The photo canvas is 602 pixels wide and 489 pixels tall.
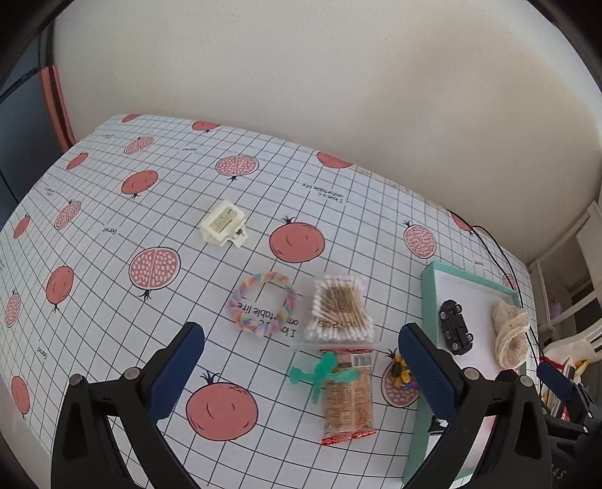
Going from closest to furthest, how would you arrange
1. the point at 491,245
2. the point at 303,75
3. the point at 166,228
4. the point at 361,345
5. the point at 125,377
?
the point at 125,377
the point at 361,345
the point at 166,228
the point at 303,75
the point at 491,245

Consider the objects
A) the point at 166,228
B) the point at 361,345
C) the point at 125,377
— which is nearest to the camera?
the point at 125,377

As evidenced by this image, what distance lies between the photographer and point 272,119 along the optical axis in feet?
1.467

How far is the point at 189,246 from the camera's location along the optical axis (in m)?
0.263

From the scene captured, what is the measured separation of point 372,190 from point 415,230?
0.101 metres

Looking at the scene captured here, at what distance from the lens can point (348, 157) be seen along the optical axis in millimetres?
464

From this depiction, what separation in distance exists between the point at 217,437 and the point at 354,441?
136 mm

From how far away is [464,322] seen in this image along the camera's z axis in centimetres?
23.7

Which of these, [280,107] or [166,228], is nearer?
[166,228]

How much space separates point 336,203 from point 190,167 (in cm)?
25.2

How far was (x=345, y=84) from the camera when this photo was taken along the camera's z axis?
0.340 meters

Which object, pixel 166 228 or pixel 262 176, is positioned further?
pixel 262 176

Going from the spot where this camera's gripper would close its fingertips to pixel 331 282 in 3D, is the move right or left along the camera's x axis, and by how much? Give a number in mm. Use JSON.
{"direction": "right", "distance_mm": 33}

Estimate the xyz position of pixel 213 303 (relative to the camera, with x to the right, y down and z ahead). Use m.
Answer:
(-0.092, 0.048, 0.233)

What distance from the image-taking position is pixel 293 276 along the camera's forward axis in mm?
266

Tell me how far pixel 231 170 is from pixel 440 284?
36.4cm

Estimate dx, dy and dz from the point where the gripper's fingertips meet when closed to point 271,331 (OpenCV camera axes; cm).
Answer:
(-2.8, 3.7, 9.2)

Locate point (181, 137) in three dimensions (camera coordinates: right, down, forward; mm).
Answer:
(-244, -250, 384)

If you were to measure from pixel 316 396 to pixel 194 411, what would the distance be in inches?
4.80

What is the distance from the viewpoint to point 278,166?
36.7 centimetres

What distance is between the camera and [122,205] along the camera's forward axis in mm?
277

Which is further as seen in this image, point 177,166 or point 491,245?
point 491,245

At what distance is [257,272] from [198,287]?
0.069 metres

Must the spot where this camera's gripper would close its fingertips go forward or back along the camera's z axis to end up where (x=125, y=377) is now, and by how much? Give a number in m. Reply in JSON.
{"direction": "back", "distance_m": 0.074}

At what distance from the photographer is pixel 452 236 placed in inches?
14.01

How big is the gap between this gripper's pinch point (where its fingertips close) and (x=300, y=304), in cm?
12.0

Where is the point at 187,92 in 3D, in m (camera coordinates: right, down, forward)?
(-0.292, -0.432, 0.429)
